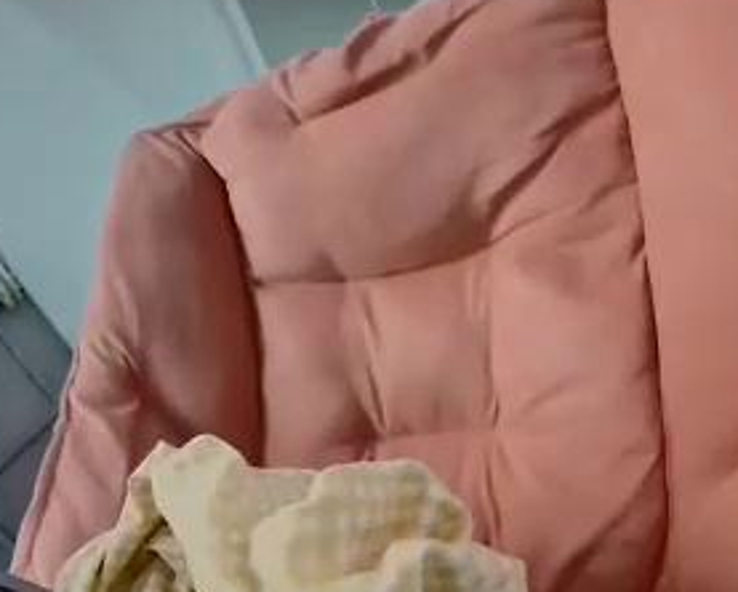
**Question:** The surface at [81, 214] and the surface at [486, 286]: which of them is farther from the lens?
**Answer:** surface at [81, 214]

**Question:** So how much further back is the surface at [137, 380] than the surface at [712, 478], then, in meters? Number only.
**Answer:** 0.171

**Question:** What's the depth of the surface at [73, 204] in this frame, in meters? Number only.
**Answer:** 1.344

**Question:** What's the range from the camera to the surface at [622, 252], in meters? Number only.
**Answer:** 0.261

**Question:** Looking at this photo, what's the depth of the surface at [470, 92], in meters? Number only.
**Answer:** 0.292

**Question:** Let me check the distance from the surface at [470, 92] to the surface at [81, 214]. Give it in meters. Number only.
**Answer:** 1.560

